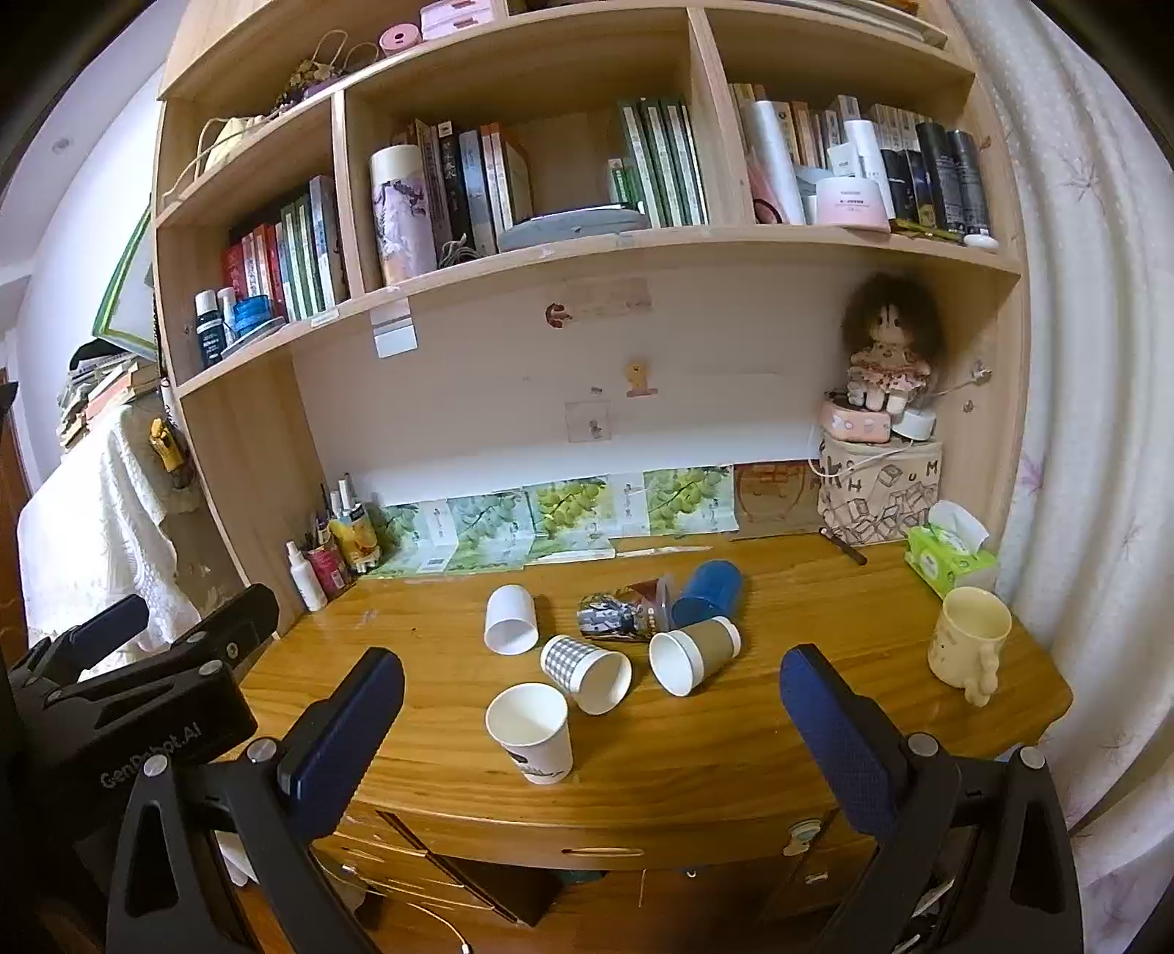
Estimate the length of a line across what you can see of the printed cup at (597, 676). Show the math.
Real size ≈ 10.0 cm
Edge pixels: (557, 636), (621, 699)
Size in pixels = √((621 - 557)² + (699 - 636)²) = 90 px
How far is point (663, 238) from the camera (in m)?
0.35
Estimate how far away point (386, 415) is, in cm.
75.4
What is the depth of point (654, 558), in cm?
71.3
